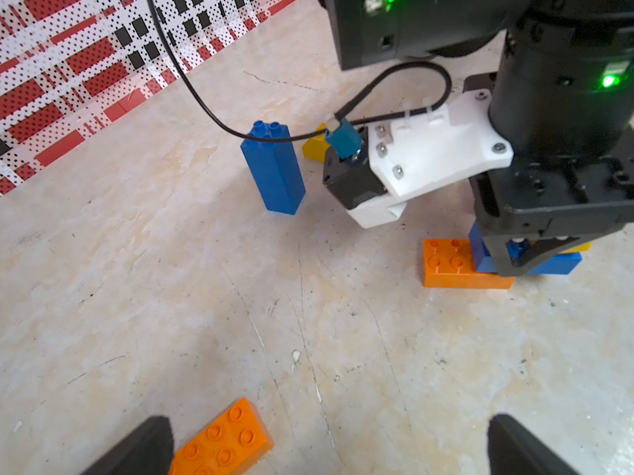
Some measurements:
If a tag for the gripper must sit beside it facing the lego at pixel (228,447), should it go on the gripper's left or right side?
left
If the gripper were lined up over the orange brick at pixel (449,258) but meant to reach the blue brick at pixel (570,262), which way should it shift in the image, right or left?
right
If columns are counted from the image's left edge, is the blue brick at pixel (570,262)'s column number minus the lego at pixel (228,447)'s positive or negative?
positive
